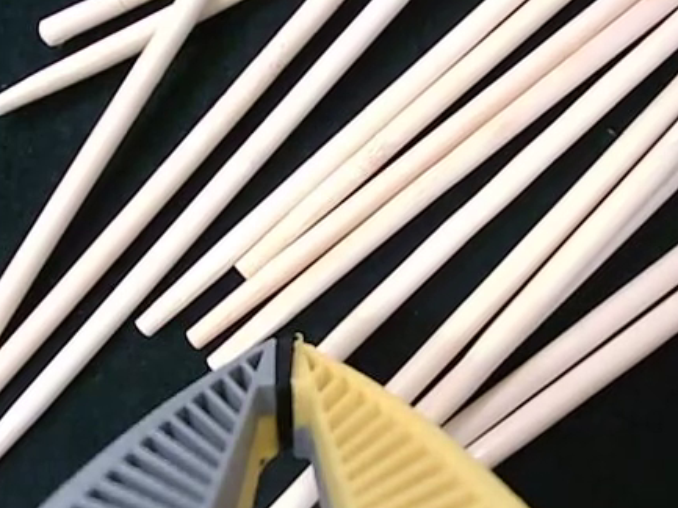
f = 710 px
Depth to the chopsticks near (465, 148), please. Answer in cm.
13.7 centimetres.
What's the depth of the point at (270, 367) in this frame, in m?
0.119 metres.
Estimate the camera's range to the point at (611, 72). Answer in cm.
13.7 centimetres.
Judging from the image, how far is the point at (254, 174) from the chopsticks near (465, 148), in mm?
43 millimetres.
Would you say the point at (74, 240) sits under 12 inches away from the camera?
Yes.
